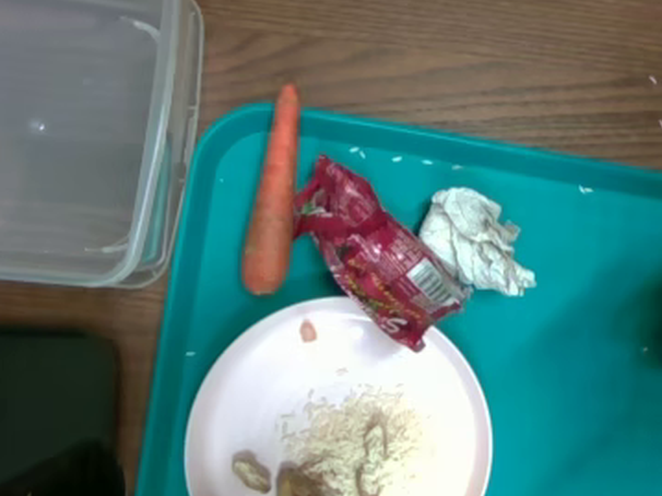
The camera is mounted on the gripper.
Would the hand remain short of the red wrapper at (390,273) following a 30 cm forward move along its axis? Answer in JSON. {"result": false}
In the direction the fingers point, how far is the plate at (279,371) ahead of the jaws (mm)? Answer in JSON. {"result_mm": 235}
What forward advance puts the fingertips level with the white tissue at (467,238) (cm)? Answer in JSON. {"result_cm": 26.2}
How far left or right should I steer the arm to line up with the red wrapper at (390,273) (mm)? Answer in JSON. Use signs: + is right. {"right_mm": -11}
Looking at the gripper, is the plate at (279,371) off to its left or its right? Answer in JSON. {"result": "left"}
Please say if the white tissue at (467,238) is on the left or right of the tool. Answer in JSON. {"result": "right"}
